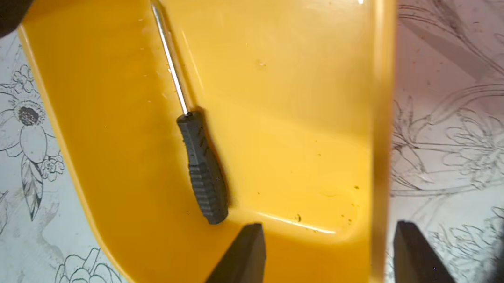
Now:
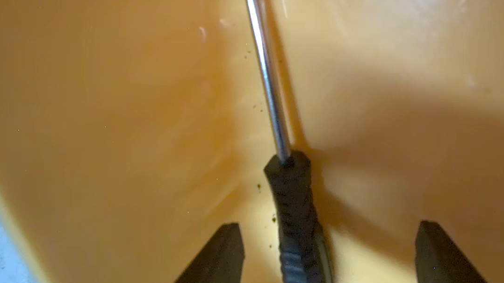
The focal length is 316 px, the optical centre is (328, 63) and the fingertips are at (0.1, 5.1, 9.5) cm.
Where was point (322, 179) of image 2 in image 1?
[206, 124]
